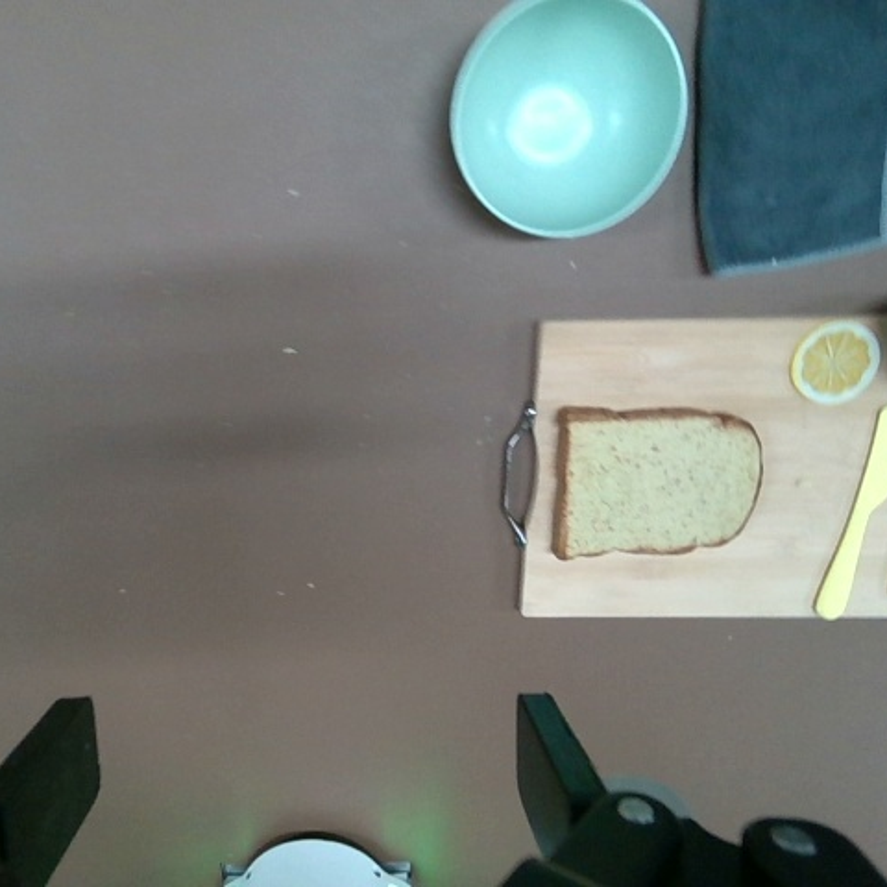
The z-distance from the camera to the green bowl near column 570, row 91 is 44.2 cm.
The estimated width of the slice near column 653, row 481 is 14.8 cm.
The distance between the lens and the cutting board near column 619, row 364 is 50.2 cm.
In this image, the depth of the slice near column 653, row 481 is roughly 52.8 cm.
